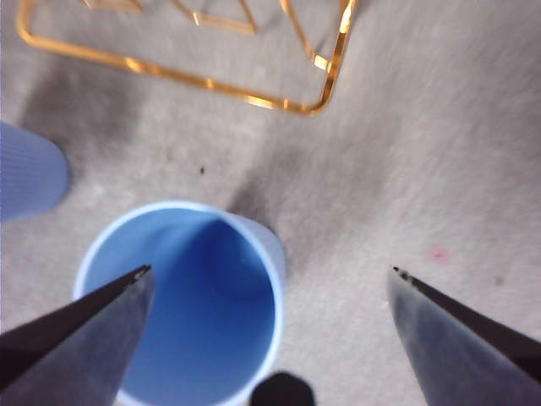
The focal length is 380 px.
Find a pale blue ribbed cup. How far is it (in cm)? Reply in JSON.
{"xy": [35, 168], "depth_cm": 23.4}
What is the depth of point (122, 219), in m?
0.153
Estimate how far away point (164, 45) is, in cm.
25.7
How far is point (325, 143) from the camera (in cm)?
24.3
